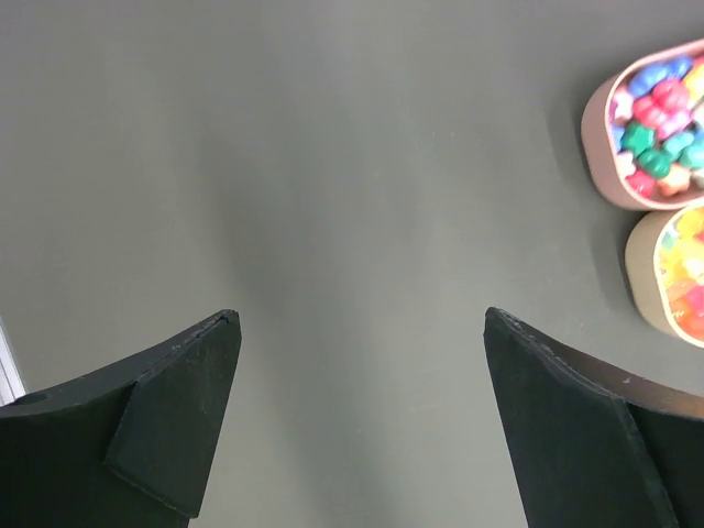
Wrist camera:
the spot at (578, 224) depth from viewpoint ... 33 centimetres
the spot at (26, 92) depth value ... 33 centimetres
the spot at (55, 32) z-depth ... 33 centimetres
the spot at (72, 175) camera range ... 33 centimetres
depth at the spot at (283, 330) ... 34 centimetres
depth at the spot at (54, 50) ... 33 centimetres
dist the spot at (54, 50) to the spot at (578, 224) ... 42 centimetres
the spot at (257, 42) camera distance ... 32 centimetres
